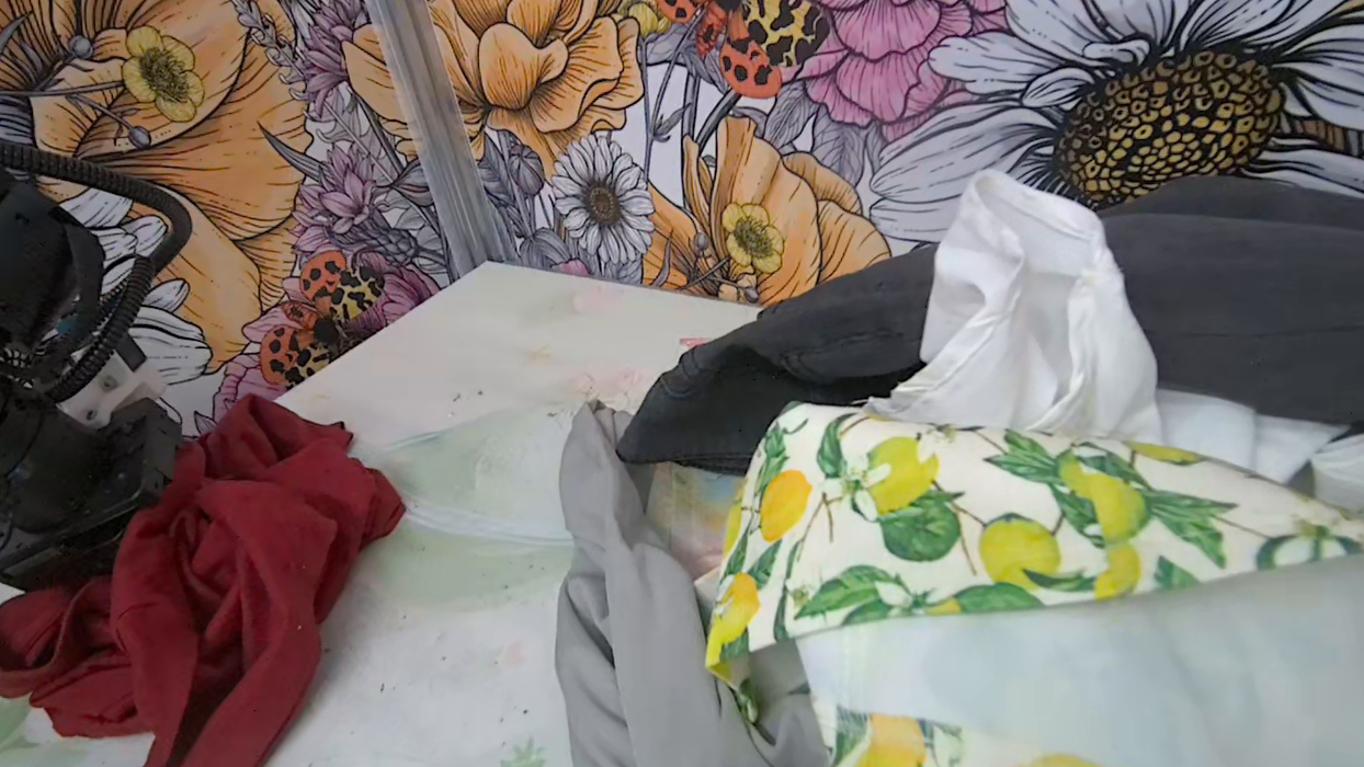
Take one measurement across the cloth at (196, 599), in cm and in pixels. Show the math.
Physical size ~ 12.8 cm
Edge pixels: (131, 524), (296, 714)
Size in pixels = sqrt((296 - 131)**2 + (714 - 524)**2) = 252 px
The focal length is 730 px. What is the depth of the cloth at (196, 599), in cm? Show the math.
Depth = focal length * physical size / size in pixels = 730 * 12.8 / 252 = 37.1 cm
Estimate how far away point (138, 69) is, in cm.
58.0
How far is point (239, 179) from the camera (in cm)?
65.4
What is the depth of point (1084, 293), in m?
0.244
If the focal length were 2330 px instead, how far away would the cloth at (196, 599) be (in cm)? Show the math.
Depth = focal length * physical size / size in pixels = 2330 * 12.8 / 252 = 118.3 cm
